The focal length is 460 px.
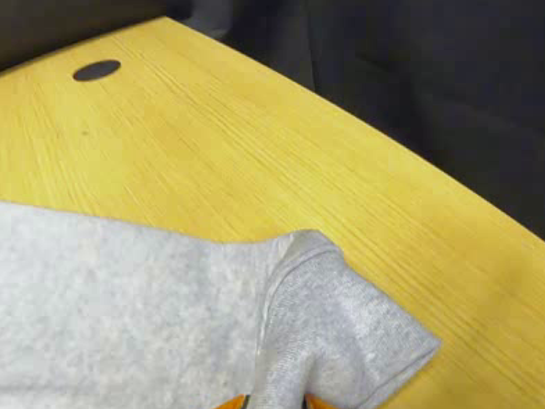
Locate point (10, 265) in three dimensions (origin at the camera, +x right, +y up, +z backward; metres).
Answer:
(-0.158, -0.041, -0.234)

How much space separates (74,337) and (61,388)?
3.3cm

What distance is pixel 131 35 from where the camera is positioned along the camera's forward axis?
0.552m

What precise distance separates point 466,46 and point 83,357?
2.038ft

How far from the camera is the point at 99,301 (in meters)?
0.217

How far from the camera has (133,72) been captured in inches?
17.43

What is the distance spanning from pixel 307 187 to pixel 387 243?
0.069 m

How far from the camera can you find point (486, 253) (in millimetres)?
229

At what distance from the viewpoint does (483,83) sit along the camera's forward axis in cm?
57.0

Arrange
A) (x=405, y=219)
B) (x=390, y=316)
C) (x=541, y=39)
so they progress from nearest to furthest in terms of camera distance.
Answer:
(x=390, y=316) < (x=405, y=219) < (x=541, y=39)

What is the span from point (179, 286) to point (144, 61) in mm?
351

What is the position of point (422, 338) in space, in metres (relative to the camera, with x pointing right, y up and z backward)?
(0.061, -0.062, -0.167)

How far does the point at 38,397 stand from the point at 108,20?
56.2 cm

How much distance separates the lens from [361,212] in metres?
0.261

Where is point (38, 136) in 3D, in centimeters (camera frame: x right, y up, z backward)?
(-20.9, 7.0, -35.5)

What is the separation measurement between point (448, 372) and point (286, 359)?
0.084m

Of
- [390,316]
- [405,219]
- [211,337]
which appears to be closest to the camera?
[390,316]

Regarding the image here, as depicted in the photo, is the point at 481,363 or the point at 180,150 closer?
the point at 481,363

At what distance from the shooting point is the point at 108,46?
52.5 cm

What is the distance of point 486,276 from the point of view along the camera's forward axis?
0.216 m

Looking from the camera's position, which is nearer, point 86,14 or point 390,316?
point 390,316

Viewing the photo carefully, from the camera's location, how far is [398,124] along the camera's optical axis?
74.3 centimetres
